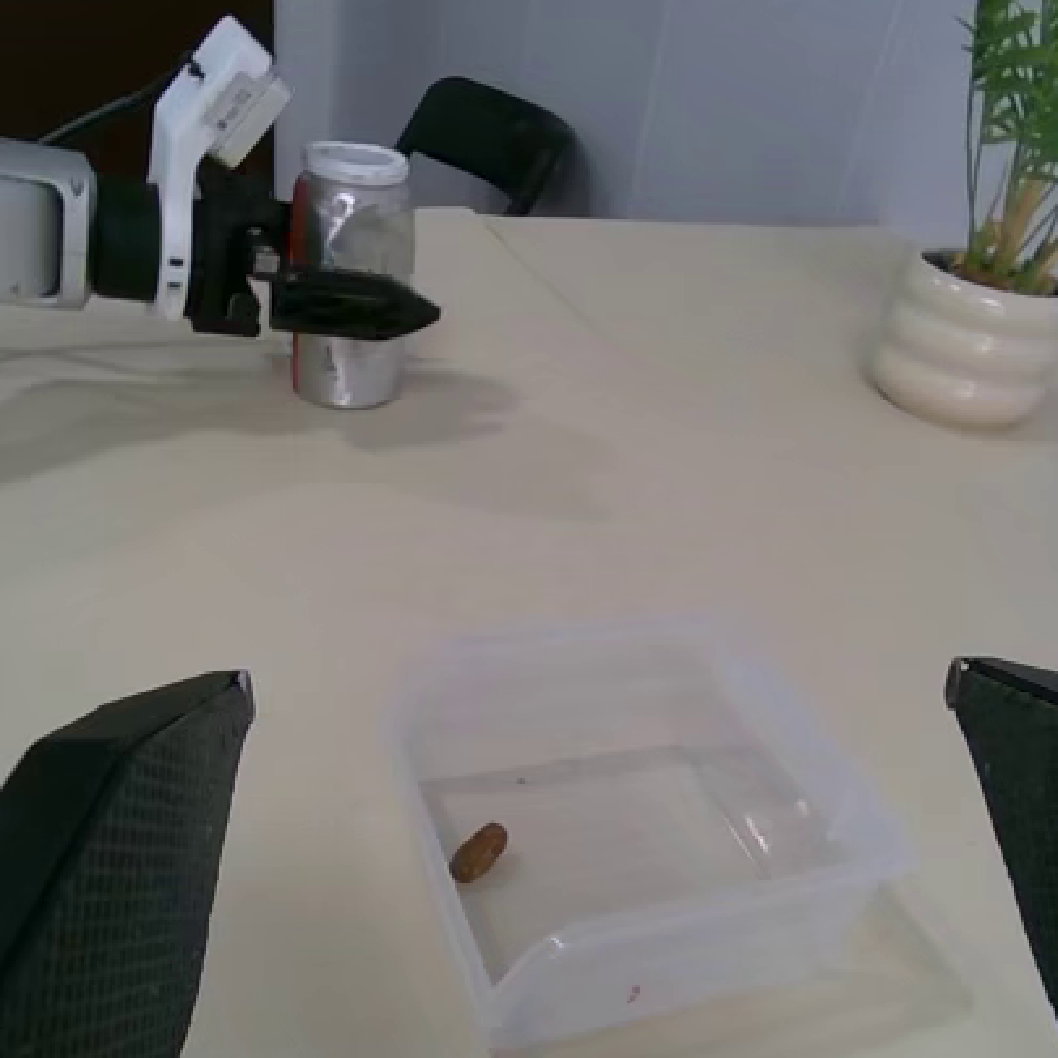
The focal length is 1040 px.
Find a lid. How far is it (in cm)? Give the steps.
Pixel: (343, 163)
Edges: (305, 159), (410, 168)
Size in pixels = sqrt((410 - 305)^2 + (168 - 159)^2) = 105 px
Real size: about 4.4 cm
Distance from the camera = focal length * real size / size in pixels = 1040 * 4.4 / 105 = 43.6 cm
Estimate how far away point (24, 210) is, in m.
0.391
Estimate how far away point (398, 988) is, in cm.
24.2
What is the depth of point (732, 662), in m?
0.330
